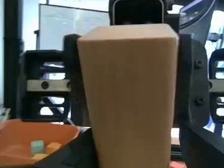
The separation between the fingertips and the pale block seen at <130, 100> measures 43 mm.
